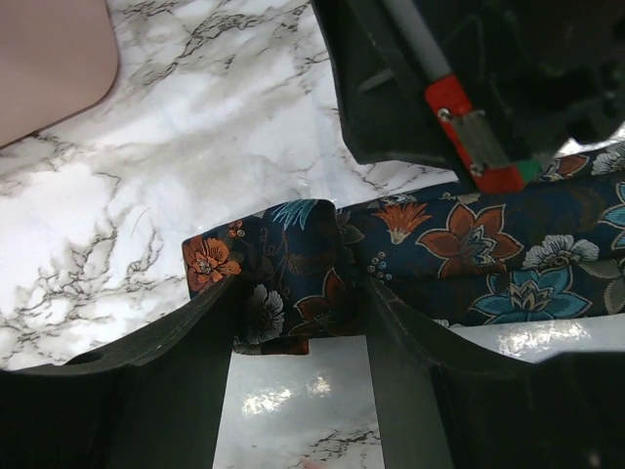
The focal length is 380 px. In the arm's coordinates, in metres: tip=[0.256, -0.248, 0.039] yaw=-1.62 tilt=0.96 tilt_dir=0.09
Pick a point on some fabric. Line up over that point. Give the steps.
Fabric: pixel (293, 283)
Spot straight below the gripper: (298, 287)
Gap right in the picture: about 0.005 m
Gap up in the picture: about 0.003 m
Picture right, in the arm's axes = (cos(yaw), sin(yaw)) = (cos(-1.62), sin(-1.62)) = (-0.049, -0.999)
Picture up, in the arm's axes = (-sin(yaw), cos(yaw)) = (0.999, -0.049)
Move = gap right * picture right + gap up * picture up = 0.005 * (-0.049, -0.999) + 0.003 * (0.999, -0.049) = (0.003, -0.005) m
New position = tip + move = (0.256, -0.248) + (0.003, -0.005) = (0.259, -0.253) m
Distance to move = sqrt(0.003^2 + (-0.005)^2) = 0.006 m
Lined up before moving (within 0.02 m)? 0.006 < 0.02, so yes
